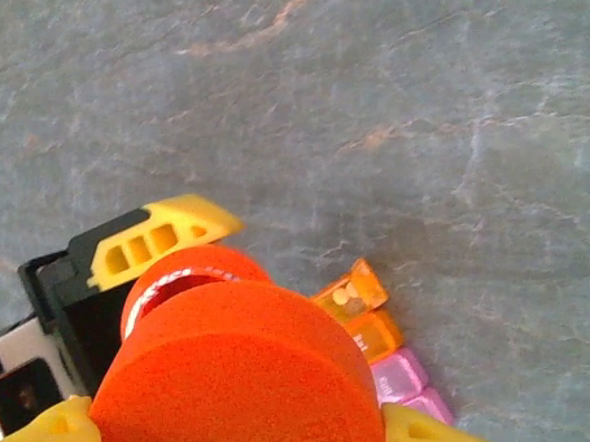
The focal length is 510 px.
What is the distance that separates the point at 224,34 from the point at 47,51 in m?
0.22

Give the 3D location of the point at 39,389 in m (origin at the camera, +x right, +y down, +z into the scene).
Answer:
(-0.095, 0.062, 0.177)

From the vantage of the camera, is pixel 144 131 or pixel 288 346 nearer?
pixel 288 346

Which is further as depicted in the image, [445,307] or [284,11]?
[284,11]

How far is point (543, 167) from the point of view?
29.2cm

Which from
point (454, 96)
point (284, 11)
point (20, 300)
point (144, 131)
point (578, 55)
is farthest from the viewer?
point (20, 300)

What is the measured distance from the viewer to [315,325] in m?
0.08

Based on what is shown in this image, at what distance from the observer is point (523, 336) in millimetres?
301

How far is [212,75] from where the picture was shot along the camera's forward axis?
0.40 meters

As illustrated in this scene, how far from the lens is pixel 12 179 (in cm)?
54.0

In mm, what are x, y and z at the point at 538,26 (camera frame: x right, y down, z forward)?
(131, -105, 290)

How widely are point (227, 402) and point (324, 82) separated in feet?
1.00

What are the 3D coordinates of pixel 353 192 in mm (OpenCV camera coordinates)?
(38, -19, 347)

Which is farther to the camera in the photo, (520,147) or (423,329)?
(423,329)

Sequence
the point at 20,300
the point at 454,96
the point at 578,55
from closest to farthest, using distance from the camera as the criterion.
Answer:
the point at 578,55 < the point at 454,96 < the point at 20,300

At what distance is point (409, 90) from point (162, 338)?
0.932 feet

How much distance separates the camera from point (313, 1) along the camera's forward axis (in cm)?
35.3

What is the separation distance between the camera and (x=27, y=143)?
1.713ft

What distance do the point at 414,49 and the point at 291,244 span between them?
0.15 meters

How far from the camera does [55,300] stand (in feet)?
0.69

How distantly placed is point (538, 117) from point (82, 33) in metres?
0.40

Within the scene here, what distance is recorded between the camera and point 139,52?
434mm

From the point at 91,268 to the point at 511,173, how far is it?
0.766 ft
